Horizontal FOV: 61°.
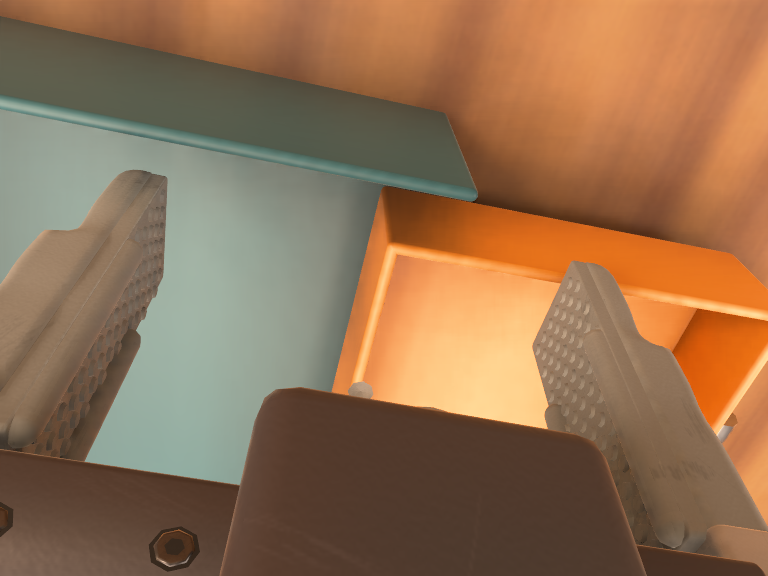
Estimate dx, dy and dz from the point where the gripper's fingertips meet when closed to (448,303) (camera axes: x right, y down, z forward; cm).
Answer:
(2.4, 1.0, 4.2)

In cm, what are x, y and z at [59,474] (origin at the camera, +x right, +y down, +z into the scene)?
(-3.4, 1.9, 6.8)

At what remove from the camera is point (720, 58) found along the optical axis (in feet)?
0.589

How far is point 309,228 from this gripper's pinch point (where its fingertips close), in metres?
0.046

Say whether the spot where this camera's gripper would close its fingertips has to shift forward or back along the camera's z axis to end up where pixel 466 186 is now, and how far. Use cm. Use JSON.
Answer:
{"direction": "back", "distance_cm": 2.0}

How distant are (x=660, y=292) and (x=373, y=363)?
90mm

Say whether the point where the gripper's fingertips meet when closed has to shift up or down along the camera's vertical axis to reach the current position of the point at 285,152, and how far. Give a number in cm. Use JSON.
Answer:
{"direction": "up", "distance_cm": 2.2}

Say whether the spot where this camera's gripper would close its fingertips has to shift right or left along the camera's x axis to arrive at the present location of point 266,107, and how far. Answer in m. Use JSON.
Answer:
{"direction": "left", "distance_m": 0.023}

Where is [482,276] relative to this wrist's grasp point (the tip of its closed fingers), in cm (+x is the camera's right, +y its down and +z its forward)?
(3.4, 0.1, 3.7)

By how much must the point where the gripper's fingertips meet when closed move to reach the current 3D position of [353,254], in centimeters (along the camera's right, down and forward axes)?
(-0.5, -0.6, 4.6)

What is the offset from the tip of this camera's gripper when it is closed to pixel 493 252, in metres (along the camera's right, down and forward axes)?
(0.032, -0.004, 0.003)

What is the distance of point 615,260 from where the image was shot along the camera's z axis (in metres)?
0.174

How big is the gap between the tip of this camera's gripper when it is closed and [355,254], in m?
0.046

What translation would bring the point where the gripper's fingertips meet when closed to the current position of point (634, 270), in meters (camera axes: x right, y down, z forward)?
(0.070, 0.000, 0.013)

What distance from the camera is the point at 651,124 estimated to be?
0.189 meters

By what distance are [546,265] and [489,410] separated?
0.259 ft

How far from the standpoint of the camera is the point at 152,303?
21.0 centimetres

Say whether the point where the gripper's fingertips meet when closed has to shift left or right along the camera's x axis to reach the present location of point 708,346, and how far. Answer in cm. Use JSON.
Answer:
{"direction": "right", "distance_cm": 10.3}

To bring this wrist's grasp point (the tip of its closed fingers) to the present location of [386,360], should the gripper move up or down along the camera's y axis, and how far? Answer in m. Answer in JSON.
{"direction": "down", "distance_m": 0.028}

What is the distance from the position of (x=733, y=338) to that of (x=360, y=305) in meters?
0.108
